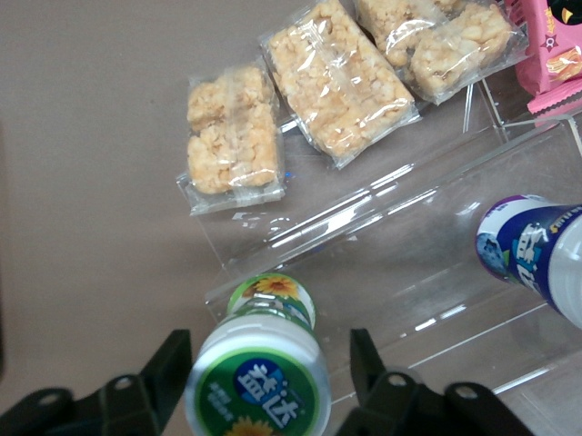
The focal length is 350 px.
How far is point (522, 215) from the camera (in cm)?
17.1
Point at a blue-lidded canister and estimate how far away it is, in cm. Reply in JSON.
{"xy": [533, 255], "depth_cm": 15.0}
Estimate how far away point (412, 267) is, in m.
0.29
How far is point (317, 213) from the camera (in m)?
0.29
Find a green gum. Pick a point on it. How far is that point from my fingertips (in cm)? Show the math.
Where the fingertips would meet: pixel (273, 338), depth ≈ 15.5 cm
Green gum: pixel (262, 364), depth ≈ 12.4 cm
Forward = object depth - fingertip depth = 12.4 - 15.5 = -3.1 cm
Right of the fingertips ≈ -0.2 cm
Down from the fingertips ≈ -0.2 cm
Total distance = √(forward² + right² + down²) = √((-3.1)² + (-0.2)² + (-0.2)²) = 3.1 cm
